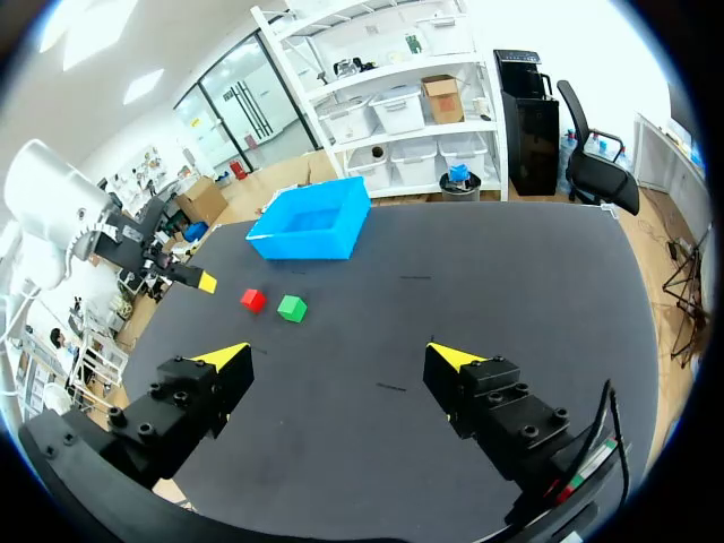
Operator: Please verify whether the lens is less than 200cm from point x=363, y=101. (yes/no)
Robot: Yes
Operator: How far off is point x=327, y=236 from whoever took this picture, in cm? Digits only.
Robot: 38.4
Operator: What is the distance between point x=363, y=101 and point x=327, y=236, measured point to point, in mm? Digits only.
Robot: 1265
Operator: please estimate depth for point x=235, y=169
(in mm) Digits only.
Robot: 3723
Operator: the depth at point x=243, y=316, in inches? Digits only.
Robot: 16.6
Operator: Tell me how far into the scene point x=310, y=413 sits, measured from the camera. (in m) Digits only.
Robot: 0.256
